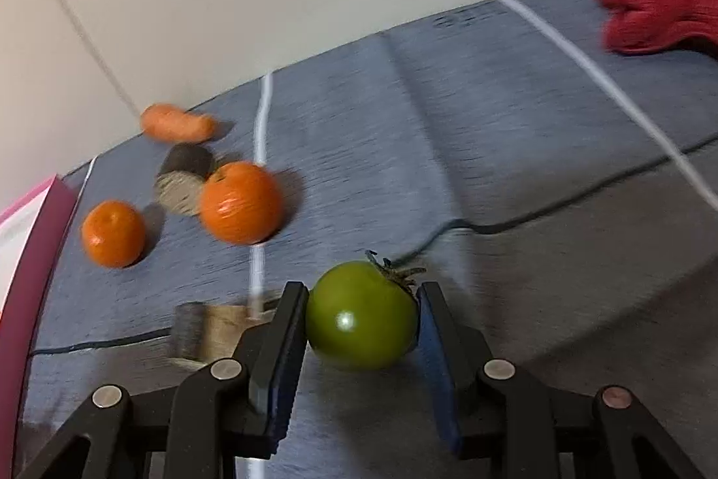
- How wide must the gripper open to fit around the green tomato seen at (360, 321)? No need to be exact. Don't use digits.
- three centimetres
- So how far is the pink tray seen at (30, 241) from the green tomato seen at (360, 321)? No need to be exact. Don't use digits.
- twenty-eight centimetres
